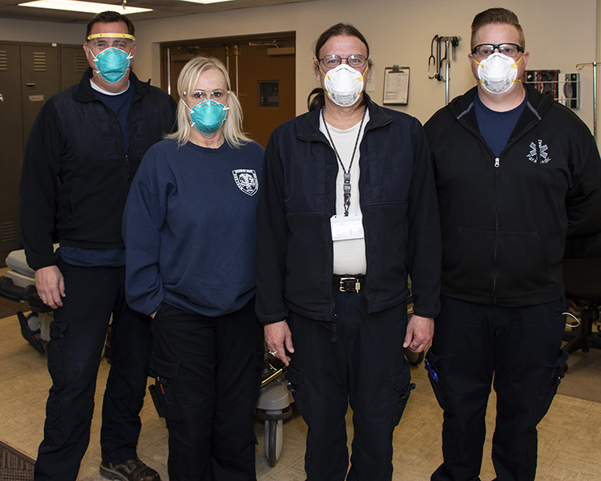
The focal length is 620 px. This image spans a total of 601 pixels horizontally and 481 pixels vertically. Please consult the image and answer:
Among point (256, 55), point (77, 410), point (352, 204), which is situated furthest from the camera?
point (256, 55)

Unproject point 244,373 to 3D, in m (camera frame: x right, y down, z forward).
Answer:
(-0.19, 0.45, 2.10)

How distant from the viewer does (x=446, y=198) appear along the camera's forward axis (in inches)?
78.7

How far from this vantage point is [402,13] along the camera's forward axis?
211 inches

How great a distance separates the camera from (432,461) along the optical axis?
2604 mm

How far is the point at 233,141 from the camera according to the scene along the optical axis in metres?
2.07

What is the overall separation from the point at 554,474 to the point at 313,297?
1400 mm

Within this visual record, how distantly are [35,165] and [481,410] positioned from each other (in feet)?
5.66

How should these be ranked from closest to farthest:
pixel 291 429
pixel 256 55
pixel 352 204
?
pixel 352 204 → pixel 291 429 → pixel 256 55

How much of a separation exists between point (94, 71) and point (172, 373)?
111cm

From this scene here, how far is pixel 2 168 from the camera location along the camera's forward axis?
19.7 feet

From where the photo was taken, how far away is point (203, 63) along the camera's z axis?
2.03 meters

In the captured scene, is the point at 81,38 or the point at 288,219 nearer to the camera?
the point at 288,219

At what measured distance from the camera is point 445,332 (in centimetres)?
205

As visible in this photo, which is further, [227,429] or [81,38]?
[81,38]

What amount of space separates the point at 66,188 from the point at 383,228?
3.73 ft

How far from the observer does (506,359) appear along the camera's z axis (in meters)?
2.02

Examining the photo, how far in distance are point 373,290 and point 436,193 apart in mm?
384

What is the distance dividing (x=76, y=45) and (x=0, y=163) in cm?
142

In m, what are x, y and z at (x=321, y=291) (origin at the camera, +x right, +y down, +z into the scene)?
(0.06, 0.15, 1.83)

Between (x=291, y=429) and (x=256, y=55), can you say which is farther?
(x=256, y=55)

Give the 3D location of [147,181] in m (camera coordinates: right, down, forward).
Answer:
(-0.48, -0.18, 1.93)

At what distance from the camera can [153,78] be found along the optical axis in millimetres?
7223
